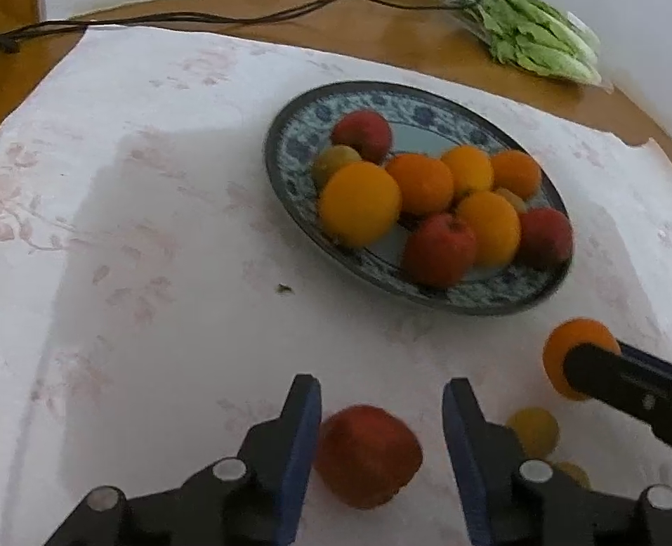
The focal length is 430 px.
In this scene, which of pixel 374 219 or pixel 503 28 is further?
pixel 503 28

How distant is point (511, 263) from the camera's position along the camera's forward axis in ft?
0.683

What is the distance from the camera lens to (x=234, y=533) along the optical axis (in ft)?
0.217

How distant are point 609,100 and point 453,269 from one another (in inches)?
20.43

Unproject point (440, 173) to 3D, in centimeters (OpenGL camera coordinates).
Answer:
(4.8, 4.6, -19.2)

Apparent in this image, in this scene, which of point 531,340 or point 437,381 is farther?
point 531,340

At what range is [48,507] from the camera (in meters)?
0.103

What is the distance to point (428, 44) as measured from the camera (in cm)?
39.7

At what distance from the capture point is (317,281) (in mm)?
182

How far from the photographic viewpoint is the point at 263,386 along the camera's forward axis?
149 millimetres

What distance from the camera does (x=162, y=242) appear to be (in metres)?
0.175

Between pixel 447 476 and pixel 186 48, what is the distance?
0.319 metres

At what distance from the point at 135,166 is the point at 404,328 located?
0.153 meters

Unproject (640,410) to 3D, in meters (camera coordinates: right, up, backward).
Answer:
(0.100, -0.046, -0.112)

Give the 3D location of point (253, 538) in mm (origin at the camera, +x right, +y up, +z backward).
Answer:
(-16, -47, -66)

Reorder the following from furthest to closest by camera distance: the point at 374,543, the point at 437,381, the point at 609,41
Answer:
the point at 609,41 > the point at 437,381 > the point at 374,543

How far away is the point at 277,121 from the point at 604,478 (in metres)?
0.236

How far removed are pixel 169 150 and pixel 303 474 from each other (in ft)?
0.596

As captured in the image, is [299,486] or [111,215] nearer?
[299,486]

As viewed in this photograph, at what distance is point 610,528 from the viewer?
0.057 metres

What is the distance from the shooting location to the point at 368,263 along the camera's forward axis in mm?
182

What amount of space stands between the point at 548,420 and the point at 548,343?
0.102 ft

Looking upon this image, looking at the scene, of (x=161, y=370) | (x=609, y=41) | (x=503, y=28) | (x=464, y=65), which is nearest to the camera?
(x=161, y=370)
